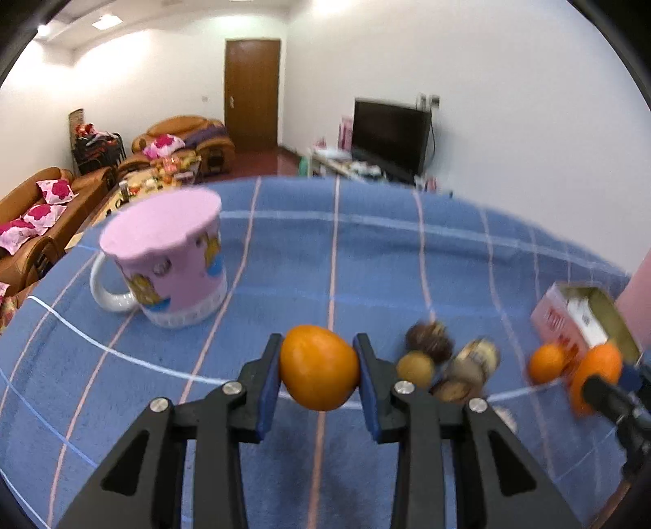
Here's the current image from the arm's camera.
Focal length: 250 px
So how far away from us is the spot at pixel (158, 199) in this picture? Round it.
Answer: 7 inches
So how far away from us is the smooth orange fruit located at (320, 369) in this picture? Round it.
Answer: 4 inches
So how far away from us is the blue checked cloth located at (326, 252) in this picture? Round it.
Answer: 10 inches
So how far away from us is the pink mug located at (170, 260) in this picture? Round it.
Answer: 6 inches
So how far away from us is the spot at pixel (319, 224) in this picture? Round it.
Answer: 10 inches
So how far away from us is the spot at pixel (138, 194) in this picture? Round it.
Answer: 49 inches
At what distance from the camera does the spot at pixel (166, 363) appear? Round it.
Answer: 6 inches
Length of the straight line joining the pink mug located at (170, 260) and the smooth orange fruit located at (320, 369)? Round it.
Answer: 5 inches
